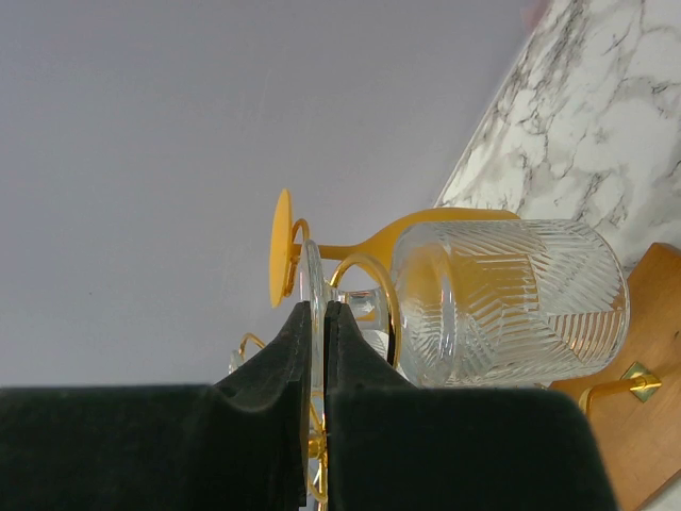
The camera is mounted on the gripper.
Range to the surface at 132,280? 24.6 inches
Please tell me the depth of the surface at 81,254 as seen from the camera. 22.2 inches
From where the camera stands, is the surface at 251,29 or the surface at 75,226 closer? the surface at 251,29
Given the surface at 467,145 and the surface at 590,160, return the one closer to the camera. the surface at 590,160
Checking: how far is the surface at 168,318 from my camera right now? 27.9 inches
